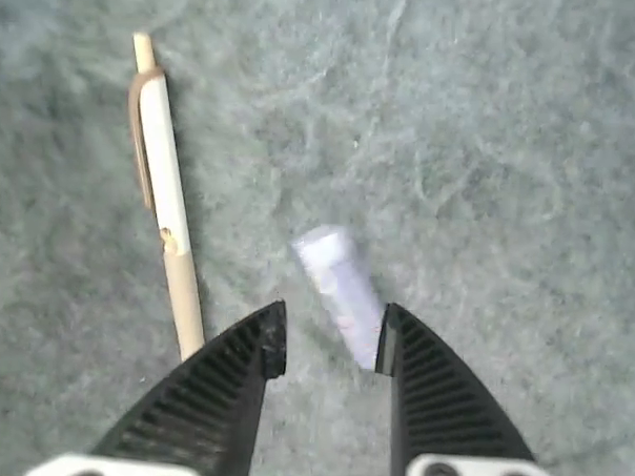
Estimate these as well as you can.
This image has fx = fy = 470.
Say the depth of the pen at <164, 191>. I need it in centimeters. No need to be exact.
It's roughly 18cm from the lens.
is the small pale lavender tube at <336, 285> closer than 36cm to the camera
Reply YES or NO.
YES
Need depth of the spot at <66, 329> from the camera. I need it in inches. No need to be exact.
I'd say 8in.
